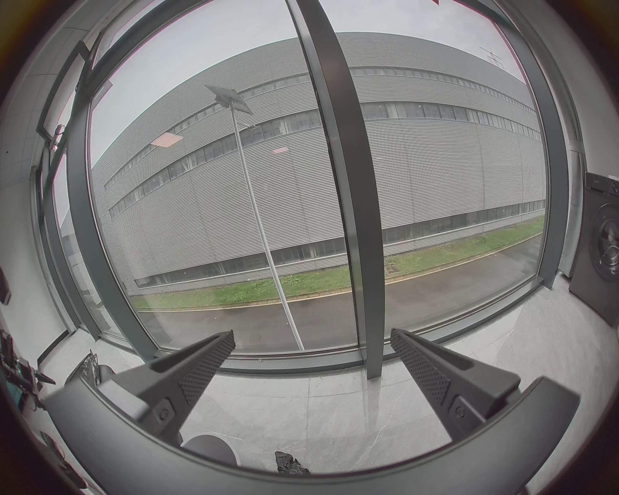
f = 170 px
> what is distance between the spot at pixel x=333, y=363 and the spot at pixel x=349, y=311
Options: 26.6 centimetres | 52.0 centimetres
26.6 centimetres
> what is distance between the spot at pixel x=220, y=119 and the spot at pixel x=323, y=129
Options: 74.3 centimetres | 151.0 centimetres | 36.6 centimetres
36.6 centimetres
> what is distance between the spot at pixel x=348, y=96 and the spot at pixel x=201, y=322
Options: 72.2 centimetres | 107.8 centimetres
107.8 centimetres
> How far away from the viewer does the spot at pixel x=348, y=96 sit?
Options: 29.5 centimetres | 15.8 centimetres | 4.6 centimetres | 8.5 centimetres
29.5 centimetres
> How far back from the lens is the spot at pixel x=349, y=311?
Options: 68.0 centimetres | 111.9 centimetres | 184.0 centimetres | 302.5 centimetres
68.0 centimetres
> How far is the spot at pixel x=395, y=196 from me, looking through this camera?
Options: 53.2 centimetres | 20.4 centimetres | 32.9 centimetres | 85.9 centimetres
53.2 centimetres
